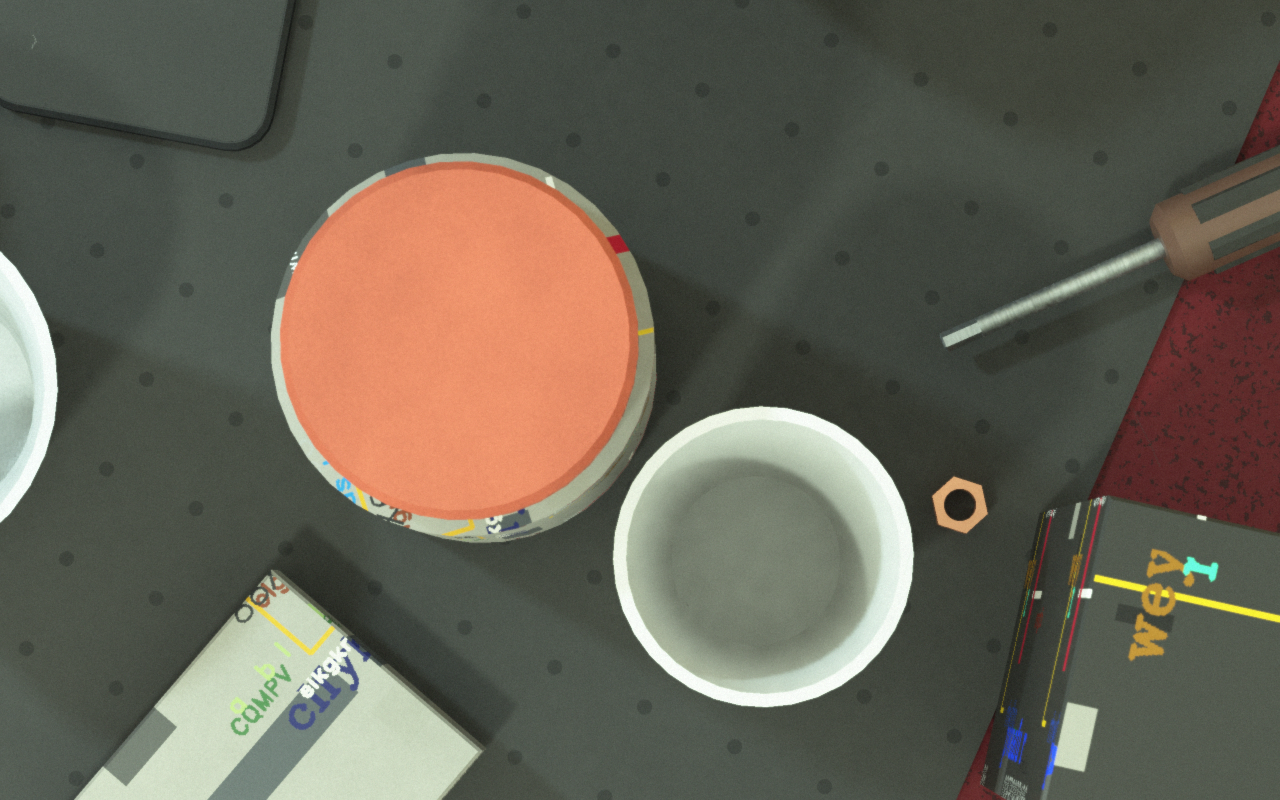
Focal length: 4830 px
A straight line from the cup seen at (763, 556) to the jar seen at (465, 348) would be 0.16 meters long.
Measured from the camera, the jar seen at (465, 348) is 1.10 meters away.
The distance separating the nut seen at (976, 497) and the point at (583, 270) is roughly 0.17 meters.
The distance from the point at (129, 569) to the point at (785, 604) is 0.17 meters.
